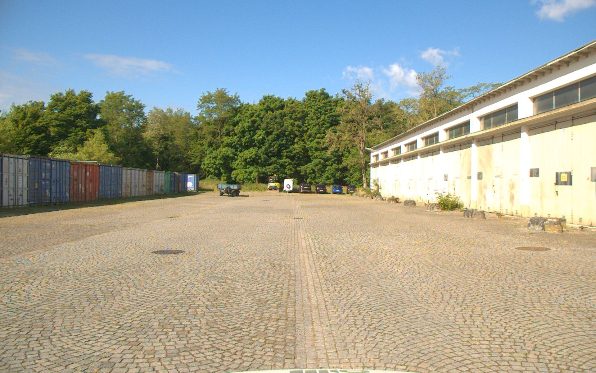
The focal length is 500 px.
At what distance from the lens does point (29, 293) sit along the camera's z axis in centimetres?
671

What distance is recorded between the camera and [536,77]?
2011cm

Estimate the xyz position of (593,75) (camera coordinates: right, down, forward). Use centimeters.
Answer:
(959, -340, 1651)

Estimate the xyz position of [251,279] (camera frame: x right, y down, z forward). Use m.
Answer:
(-0.82, 1.46, 8.02)

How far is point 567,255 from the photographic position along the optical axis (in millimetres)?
10055

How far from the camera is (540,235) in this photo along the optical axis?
46.0 feet

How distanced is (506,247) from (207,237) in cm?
790

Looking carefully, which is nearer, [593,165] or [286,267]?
[286,267]

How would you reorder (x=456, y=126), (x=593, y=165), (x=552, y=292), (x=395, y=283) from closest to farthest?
(x=552, y=292) → (x=395, y=283) → (x=593, y=165) → (x=456, y=126)

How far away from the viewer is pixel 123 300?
6492 millimetres

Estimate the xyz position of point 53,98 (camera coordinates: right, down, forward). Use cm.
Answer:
(-3606, -1169, 7245)

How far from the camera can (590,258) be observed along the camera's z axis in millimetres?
9656

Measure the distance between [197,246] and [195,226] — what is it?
5863mm

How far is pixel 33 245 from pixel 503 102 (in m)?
20.1

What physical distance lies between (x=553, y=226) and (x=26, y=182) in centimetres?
2474

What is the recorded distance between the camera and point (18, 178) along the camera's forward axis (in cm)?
2543

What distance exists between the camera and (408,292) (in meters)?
7.11

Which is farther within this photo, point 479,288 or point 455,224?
point 455,224

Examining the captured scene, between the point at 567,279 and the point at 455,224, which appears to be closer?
the point at 567,279

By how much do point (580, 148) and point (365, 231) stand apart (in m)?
8.09

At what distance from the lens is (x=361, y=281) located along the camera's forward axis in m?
7.92

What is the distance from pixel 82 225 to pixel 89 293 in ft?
39.0

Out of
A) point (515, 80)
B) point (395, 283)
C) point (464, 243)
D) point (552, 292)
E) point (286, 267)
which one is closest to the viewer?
point (552, 292)
